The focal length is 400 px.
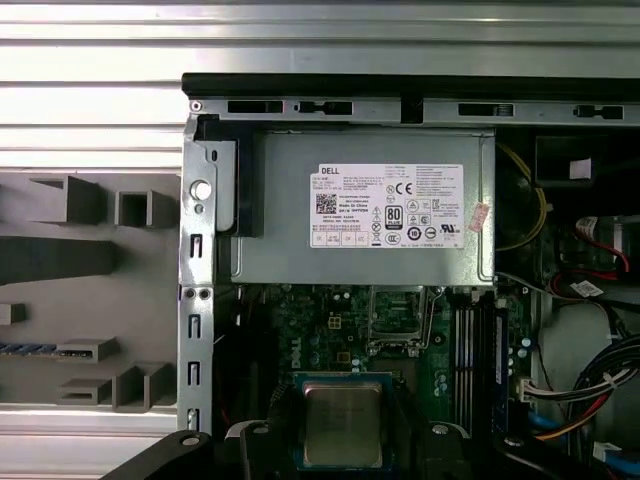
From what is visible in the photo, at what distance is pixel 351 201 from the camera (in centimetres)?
20.0

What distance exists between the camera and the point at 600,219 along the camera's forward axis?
280 millimetres

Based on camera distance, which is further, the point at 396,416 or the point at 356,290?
the point at 356,290

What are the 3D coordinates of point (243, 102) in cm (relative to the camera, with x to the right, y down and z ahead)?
(-3.7, -6.9, 19.2)

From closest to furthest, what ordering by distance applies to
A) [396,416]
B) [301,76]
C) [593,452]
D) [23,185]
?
[396,416]
[301,76]
[593,452]
[23,185]

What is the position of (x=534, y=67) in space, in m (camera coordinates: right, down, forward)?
(0.197, -0.163, 0.359)

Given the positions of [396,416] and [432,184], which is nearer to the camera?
[396,416]

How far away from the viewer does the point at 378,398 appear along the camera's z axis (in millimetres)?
146

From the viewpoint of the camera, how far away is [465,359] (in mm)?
334

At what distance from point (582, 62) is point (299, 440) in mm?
405

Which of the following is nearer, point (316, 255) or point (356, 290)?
point (316, 255)

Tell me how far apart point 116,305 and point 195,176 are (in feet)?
0.736

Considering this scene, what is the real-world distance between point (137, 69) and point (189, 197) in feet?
0.817

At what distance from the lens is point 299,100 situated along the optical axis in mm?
191

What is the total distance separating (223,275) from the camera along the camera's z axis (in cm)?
19.8

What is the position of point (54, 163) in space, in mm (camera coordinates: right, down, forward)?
(-247, -76, 363)

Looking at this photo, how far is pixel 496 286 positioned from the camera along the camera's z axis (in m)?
0.336

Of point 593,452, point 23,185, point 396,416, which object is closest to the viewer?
point 396,416

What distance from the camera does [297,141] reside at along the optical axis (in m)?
0.201

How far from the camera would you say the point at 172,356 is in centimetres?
35.3

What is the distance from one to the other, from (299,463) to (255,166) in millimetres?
133

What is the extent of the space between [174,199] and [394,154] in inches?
9.04

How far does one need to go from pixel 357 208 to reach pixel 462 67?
242mm
